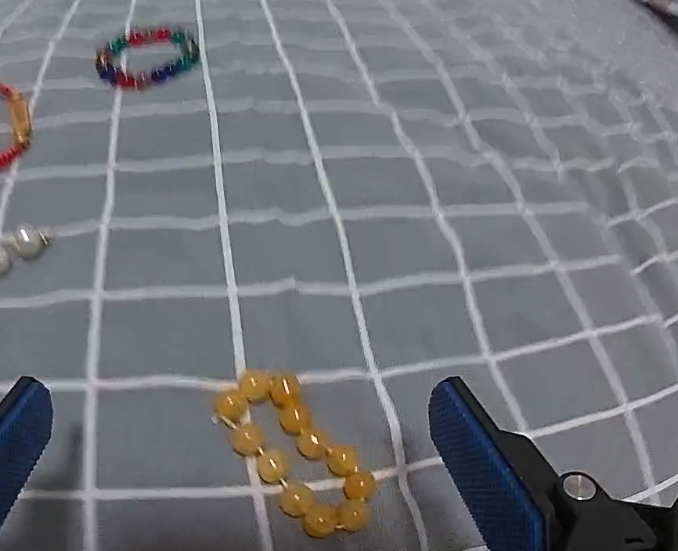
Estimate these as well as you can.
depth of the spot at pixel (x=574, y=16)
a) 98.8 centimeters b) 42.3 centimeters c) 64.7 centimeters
b)
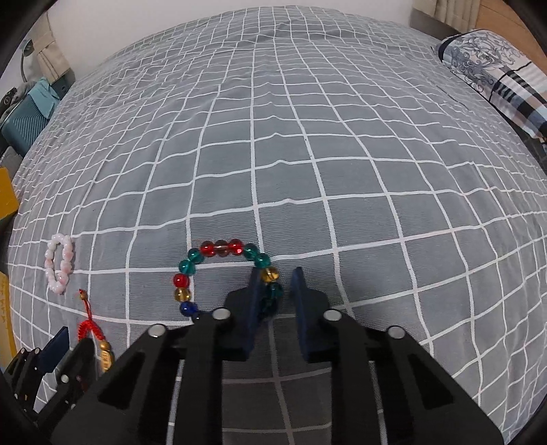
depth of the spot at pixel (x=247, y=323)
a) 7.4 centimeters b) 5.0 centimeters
a)
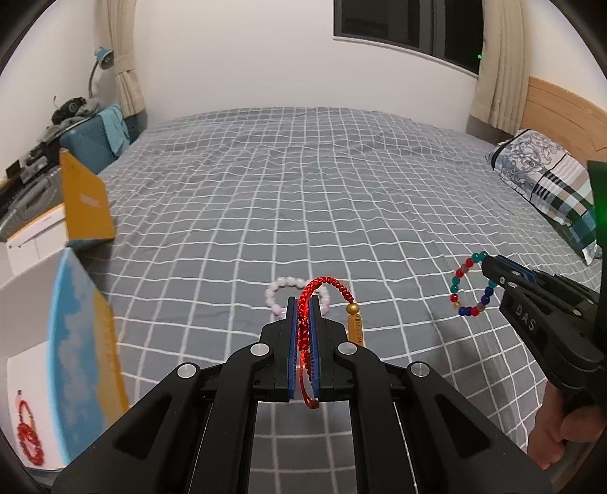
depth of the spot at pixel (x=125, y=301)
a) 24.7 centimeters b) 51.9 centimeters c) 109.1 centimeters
a)
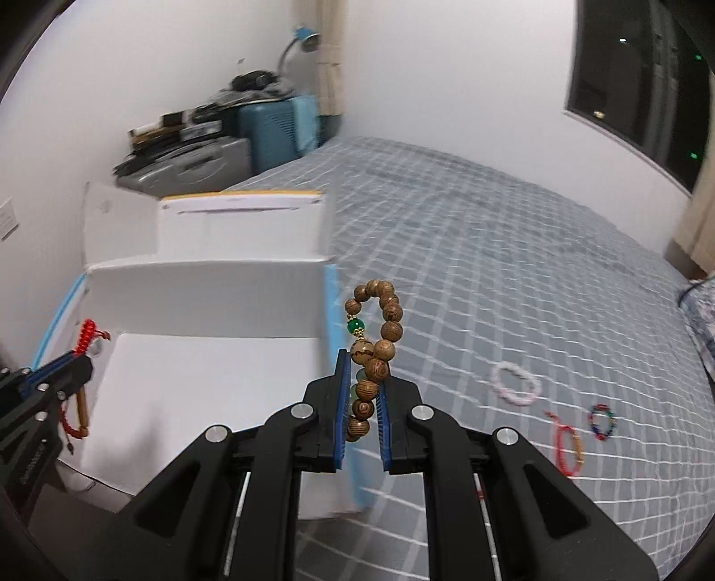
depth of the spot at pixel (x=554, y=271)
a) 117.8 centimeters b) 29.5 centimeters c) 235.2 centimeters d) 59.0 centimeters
d)
